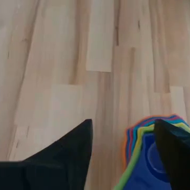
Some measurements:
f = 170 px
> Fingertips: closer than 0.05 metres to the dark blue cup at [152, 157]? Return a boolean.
false
